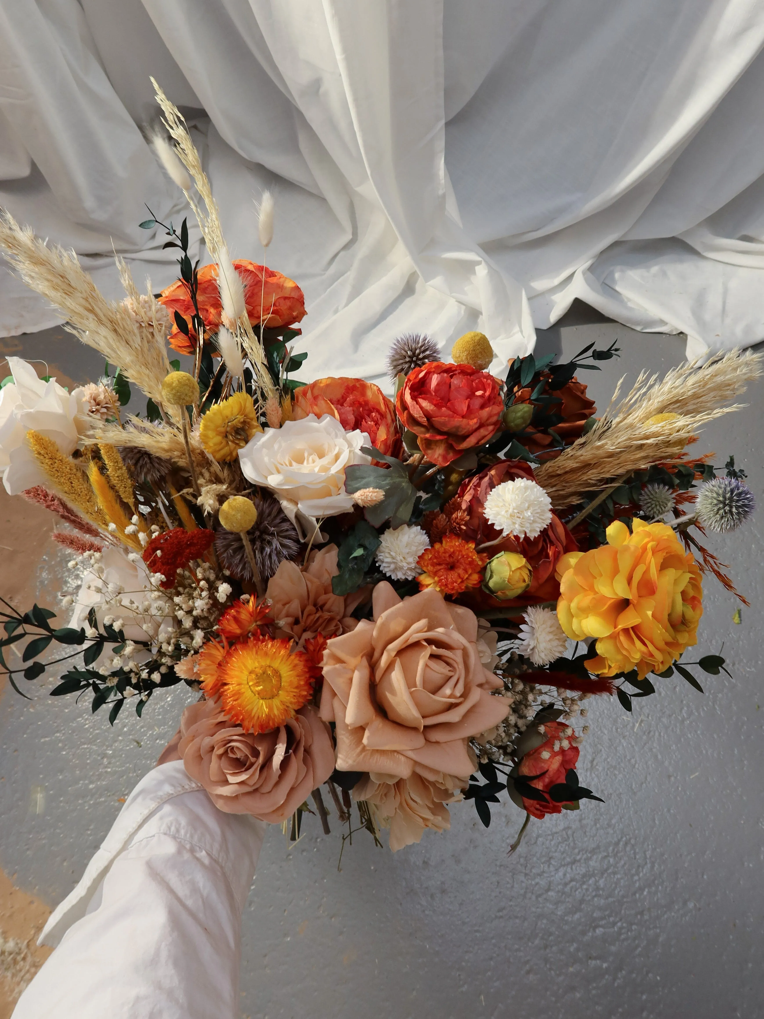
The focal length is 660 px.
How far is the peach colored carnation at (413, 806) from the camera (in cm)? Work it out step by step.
Edges: (353, 798), (461, 798)
Actual size ≈ 10.2 cm
Size in the image = 461 - 353 = 108 px
Distance from the camera = focal length * actual size / size in the image = 660 * 10.2 / 108 = 62.3 cm
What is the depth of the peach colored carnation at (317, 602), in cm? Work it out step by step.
Edges: (276, 622), (371, 587)
Actual size ≈ 9.5 cm
Size in the image = sqrt((371 - 276)^2 + (622 - 587)^2) = 101 px
Distance from the camera = focal length * actual size / size in the image = 660 * 9.5 / 101 = 62.1 cm
